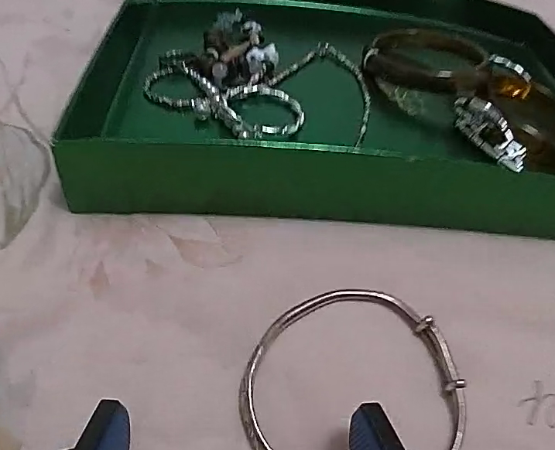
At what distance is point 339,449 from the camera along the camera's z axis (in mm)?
120

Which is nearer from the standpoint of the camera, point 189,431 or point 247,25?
point 189,431

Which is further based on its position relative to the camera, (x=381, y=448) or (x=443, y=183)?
(x=443, y=183)

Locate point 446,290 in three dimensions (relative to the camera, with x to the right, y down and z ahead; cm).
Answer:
(6.0, 2.2, 16.1)

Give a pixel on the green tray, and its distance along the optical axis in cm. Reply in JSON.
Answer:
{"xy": [229, 181], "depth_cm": 16.2}

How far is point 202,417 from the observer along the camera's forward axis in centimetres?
12.1

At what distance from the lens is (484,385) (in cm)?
13.8

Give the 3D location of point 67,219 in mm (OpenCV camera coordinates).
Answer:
(-75, -3, 161)

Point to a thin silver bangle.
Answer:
(357, 397)

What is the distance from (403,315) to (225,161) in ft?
0.254

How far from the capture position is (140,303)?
5.63 inches

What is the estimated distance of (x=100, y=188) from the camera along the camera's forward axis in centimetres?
15.9

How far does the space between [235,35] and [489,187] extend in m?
0.163

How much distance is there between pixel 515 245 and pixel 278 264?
101 mm

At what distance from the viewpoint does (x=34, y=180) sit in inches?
6.76

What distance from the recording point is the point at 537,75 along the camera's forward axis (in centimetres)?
30.4

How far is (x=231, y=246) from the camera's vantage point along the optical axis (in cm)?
16.2

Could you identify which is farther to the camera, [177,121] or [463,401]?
[177,121]

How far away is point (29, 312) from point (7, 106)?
0.125 metres
